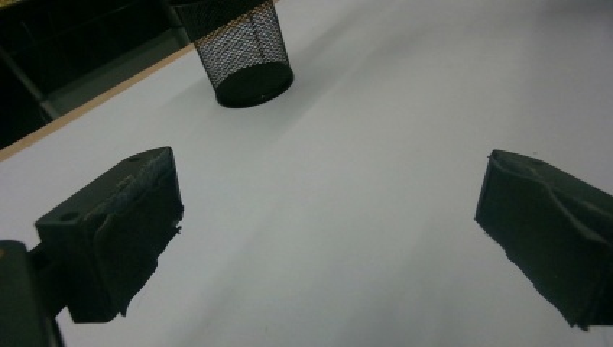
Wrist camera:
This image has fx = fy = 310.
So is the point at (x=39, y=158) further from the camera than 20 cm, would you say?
yes
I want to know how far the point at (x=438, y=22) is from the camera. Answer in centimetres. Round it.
36 cm
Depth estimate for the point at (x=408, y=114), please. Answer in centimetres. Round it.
24 cm
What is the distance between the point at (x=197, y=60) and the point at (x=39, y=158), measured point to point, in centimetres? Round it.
22 cm
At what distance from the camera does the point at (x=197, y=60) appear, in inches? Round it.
17 in
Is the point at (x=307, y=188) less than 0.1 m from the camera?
no
